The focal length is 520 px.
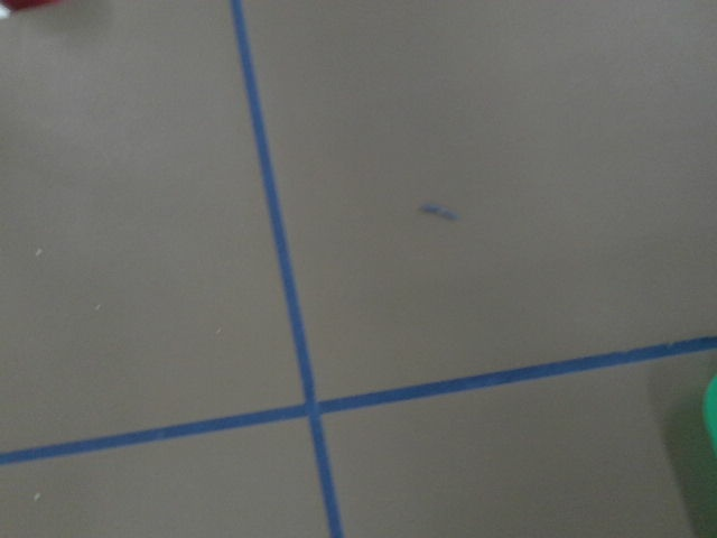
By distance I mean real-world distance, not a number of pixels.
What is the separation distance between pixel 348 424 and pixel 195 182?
0.232 metres

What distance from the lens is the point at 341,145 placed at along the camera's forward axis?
0.421m

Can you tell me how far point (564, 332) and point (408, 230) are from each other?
138mm

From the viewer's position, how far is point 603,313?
383mm

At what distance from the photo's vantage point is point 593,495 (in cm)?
37.0

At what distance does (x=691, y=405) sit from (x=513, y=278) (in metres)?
0.152

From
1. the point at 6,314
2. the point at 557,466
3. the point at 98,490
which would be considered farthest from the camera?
the point at 6,314

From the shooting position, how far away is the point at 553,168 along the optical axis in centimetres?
40.0

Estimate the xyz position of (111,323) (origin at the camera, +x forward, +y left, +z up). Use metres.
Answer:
(0.425, 0.202, -0.042)

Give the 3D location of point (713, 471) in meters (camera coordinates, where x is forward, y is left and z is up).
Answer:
(0.362, -0.248, -0.139)

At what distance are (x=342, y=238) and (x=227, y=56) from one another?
0.611ft

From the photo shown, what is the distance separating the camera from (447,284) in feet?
1.308

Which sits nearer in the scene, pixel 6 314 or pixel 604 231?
pixel 604 231

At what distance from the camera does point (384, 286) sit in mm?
404

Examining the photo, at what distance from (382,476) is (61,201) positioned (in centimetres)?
35.0

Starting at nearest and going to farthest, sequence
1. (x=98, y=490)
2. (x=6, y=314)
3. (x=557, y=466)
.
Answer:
(x=557, y=466), (x=98, y=490), (x=6, y=314)

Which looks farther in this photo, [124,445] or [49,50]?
[49,50]

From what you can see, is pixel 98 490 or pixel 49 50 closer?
pixel 98 490

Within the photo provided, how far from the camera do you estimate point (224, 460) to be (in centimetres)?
40.2

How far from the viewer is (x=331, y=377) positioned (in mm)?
400

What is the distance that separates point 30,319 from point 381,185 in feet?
1.023

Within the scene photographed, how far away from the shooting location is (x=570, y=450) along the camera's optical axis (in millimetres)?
375

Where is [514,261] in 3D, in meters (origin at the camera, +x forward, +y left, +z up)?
(0.395, -0.118, 0.008)
